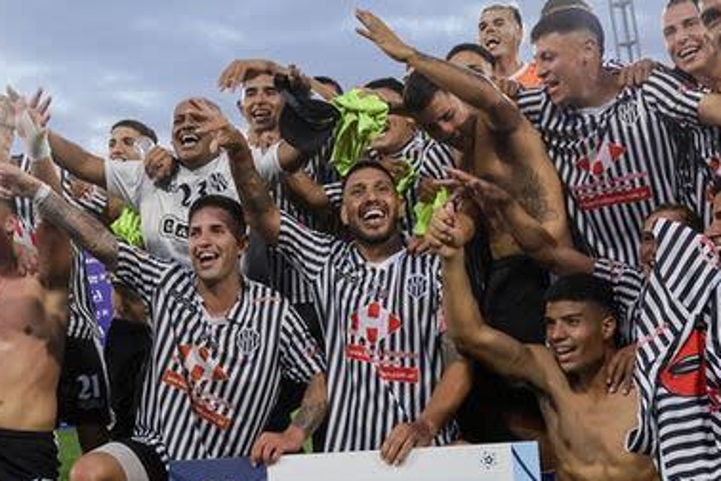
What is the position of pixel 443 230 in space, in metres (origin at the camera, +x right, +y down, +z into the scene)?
(0.37, -0.05, 4.07)

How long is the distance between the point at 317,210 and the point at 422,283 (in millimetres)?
1302

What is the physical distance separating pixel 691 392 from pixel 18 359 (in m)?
3.50

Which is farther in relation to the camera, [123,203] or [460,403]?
[123,203]

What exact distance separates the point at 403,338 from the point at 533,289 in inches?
30.4

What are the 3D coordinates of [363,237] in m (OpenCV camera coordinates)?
(0.01, -0.02, 4.85)

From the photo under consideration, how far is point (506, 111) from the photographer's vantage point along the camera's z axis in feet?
16.0

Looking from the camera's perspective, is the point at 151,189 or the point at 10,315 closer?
the point at 10,315

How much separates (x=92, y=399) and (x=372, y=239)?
7.65ft

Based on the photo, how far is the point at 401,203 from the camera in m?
5.24

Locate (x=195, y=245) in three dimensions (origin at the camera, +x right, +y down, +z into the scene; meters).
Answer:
(-0.89, 0.03, 4.79)

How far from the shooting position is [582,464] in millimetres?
4116

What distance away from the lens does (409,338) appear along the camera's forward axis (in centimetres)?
454

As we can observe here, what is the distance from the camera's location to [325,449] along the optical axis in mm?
4582

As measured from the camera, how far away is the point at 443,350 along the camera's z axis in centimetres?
452

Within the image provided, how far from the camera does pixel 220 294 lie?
483 centimetres

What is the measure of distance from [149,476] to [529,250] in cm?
225

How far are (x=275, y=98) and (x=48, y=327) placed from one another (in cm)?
230

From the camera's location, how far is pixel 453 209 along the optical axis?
4.16 meters

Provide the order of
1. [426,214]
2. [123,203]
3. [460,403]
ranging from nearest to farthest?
[460,403], [426,214], [123,203]

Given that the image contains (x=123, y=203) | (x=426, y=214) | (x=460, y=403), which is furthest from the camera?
(x=123, y=203)

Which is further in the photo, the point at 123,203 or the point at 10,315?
the point at 123,203

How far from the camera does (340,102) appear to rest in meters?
5.58
